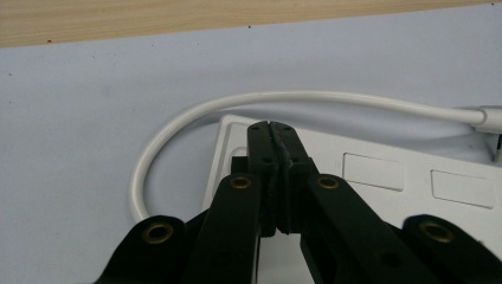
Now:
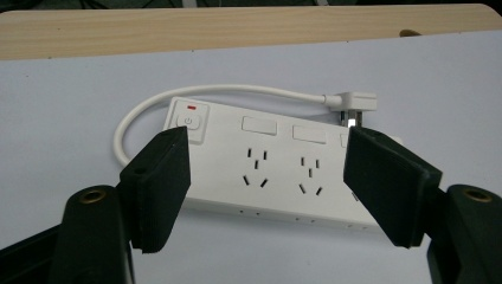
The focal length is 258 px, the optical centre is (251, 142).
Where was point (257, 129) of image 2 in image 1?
[369, 179]
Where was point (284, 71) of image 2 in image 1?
[392, 59]
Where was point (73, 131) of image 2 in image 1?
[73, 167]
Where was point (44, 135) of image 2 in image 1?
[30, 173]
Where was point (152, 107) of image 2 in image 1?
[189, 124]
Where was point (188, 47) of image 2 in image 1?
[240, 21]
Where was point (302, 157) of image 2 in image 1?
hidden
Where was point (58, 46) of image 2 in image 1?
[60, 24]
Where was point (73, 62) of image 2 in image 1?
[76, 50]
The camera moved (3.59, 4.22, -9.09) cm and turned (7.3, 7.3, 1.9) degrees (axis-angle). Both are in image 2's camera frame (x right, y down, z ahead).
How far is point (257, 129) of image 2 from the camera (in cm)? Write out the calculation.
Same point in image 1: (369, 179)
Lens distortion: small
Without the rotation = (369, 179) rotated by (-7.3, -7.3, -1.9) degrees = (335, 207)
Disparity in x = 335 − 257 = 78 px
Pixels from centre = 335 − 251 = 84 px
Depth = (focal length × move right − pixels from centre × move ahead) / disparity = (258 × 3.59 − 84 × (-9.09)) / 78 = (926.22 − (-763.56)) / 78 = 1689.78 / 78 = 21.7 cm
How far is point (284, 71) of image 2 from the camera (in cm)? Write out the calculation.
Same point in image 1: (392, 59)
Lens distortion: small
Without the rotation = (392, 59) rotated by (-7.3, -7.3, -1.9) degrees = (346, 94)
Disparity in x = 346 − 284 = 62 px
Pixels from centre = 346 − 251 = 95 px
Depth = (focal length × move right − pixels from centre × move ahead) / disparity = (258 × 3.59 − 95 × (-9.09)) / 62 = (926.22 − (-863.55)) / 62 = 1789.77 / 62 = 28.9 cm
